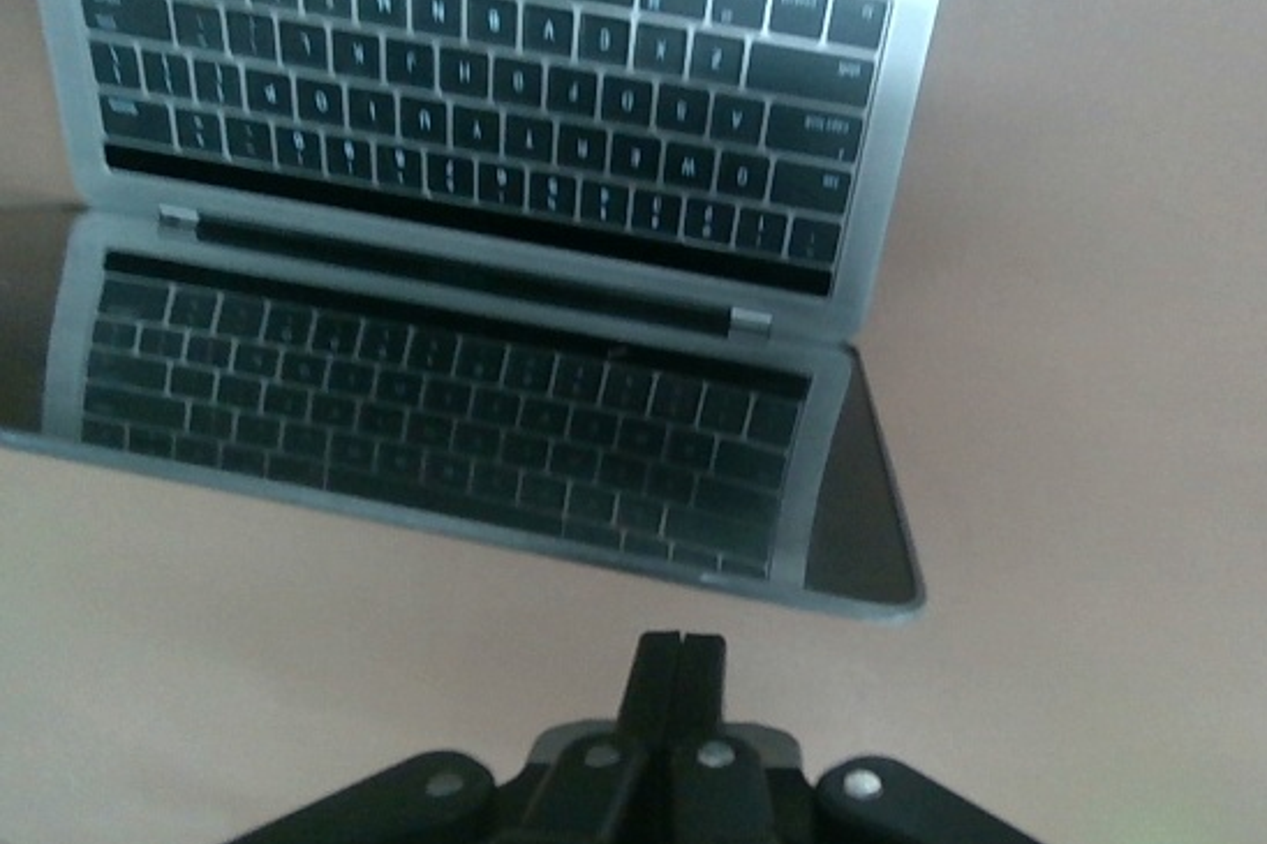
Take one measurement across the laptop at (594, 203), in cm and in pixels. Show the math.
True size ≈ 30.3 cm
Opposite edges: (91, 203), (891, 203)
Size in the image = 891 - 91 = 800 px
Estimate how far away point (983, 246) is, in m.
0.318
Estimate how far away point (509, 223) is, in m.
0.323
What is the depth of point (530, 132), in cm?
30.9
